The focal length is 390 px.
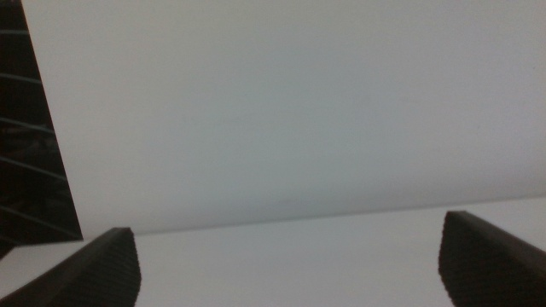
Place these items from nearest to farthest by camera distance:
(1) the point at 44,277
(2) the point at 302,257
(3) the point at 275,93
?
(1) the point at 44,277 < (2) the point at 302,257 < (3) the point at 275,93

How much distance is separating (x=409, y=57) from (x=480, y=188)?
0.266 m

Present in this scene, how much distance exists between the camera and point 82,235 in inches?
26.59

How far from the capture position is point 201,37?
575 mm

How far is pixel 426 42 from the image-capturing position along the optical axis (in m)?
0.590

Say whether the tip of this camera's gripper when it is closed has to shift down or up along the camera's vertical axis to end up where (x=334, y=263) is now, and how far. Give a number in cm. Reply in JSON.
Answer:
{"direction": "down", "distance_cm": 11.0}

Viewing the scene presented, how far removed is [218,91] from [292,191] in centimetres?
20.8

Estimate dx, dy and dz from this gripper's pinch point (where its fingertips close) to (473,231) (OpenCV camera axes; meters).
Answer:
(0.047, -0.009, -0.018)

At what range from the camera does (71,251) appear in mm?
601

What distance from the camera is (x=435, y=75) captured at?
607 mm

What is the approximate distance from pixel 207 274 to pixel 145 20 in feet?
1.213

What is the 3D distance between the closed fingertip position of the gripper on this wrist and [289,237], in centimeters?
45.8

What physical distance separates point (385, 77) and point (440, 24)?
109 millimetres

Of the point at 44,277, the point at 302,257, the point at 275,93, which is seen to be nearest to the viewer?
the point at 44,277

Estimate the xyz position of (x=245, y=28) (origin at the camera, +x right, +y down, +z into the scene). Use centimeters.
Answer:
(-4.7, -18.8, 57.3)

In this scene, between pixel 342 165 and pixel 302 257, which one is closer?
pixel 302 257

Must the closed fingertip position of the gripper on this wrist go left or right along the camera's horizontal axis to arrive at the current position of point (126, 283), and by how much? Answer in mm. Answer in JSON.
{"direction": "left", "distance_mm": 47}

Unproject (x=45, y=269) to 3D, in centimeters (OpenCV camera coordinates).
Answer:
(-33.3, 16.5, 55.8)

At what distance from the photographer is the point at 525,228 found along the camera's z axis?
1.768 ft

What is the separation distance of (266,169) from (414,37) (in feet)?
1.014

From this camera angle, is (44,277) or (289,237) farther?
(289,237)

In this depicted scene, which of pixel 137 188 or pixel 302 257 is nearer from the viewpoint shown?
pixel 302 257

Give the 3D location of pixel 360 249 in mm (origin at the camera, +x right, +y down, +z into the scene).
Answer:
(112, 127, 521)

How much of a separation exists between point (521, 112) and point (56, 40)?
2.395 ft

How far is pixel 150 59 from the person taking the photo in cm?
58.2

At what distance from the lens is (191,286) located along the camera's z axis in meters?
0.475

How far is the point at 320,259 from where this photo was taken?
1.658 feet
